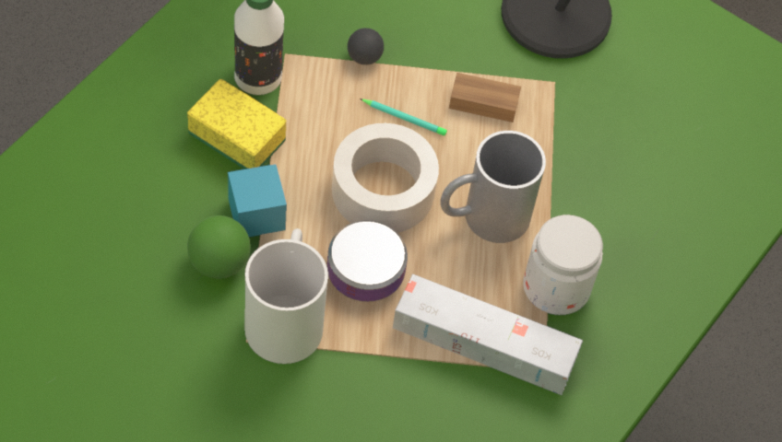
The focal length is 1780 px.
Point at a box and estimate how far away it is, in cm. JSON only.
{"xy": [486, 333], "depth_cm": 184.5}
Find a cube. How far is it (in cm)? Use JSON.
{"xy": [257, 200], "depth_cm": 189.6}
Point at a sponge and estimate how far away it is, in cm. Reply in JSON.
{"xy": [236, 125], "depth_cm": 195.9}
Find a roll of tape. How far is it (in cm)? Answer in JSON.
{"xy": [393, 151], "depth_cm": 197.7}
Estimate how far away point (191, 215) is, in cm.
194.5
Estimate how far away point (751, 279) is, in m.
2.79
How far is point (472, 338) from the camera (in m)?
1.84
